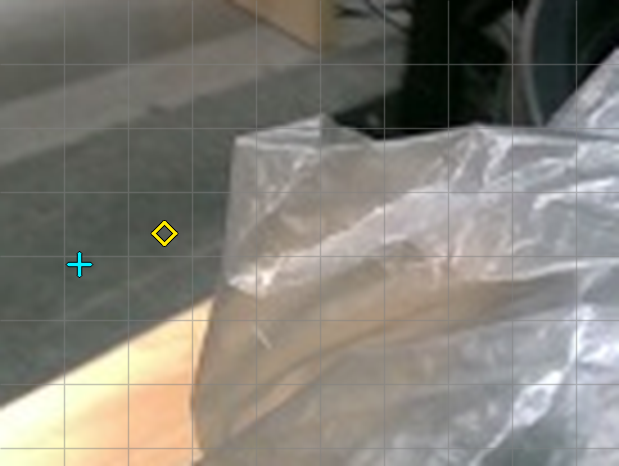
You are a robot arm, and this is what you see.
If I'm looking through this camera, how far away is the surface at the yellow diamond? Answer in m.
Approximately 1.65 m.
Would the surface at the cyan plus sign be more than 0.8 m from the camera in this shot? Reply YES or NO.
YES
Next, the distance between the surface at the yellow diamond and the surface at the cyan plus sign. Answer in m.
Roughly 0.14 m in a straight line.
